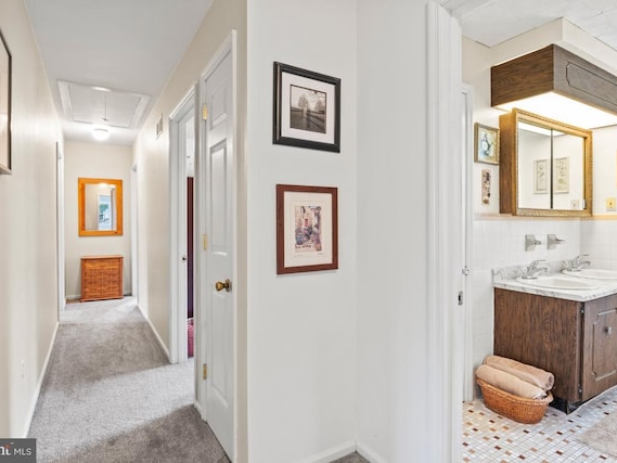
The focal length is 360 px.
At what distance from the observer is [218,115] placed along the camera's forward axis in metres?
2.05

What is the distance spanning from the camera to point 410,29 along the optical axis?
167 cm

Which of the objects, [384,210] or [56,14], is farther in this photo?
[56,14]

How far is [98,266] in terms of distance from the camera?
564 cm

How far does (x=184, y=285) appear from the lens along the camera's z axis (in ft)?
10.6

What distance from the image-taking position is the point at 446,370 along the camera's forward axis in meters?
1.56

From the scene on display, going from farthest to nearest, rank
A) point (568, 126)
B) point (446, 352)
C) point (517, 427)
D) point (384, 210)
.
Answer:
point (568, 126) > point (517, 427) > point (384, 210) > point (446, 352)

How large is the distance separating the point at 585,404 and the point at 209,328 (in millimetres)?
2606

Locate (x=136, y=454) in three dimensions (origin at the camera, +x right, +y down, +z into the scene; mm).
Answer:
(-923, 1196, 1939)

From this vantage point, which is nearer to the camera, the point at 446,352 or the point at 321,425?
the point at 446,352

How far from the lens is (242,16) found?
1.69 meters

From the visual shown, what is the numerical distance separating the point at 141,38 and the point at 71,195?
4204mm

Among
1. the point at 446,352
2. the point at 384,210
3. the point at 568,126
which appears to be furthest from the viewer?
the point at 568,126

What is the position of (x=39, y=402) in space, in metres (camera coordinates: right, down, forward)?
(-1.85, 1.18, 2.49)

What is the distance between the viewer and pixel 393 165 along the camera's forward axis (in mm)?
1778

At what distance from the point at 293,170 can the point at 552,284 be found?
242 centimetres

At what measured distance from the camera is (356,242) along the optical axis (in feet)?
6.61

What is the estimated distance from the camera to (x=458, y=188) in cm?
158

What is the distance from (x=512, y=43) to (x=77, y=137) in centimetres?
574

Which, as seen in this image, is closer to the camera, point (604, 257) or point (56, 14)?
point (56, 14)

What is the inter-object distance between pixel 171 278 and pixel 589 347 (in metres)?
3.15

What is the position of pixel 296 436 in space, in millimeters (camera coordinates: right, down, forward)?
(-59, 1013, 1792)

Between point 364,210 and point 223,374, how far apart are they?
1.20 metres
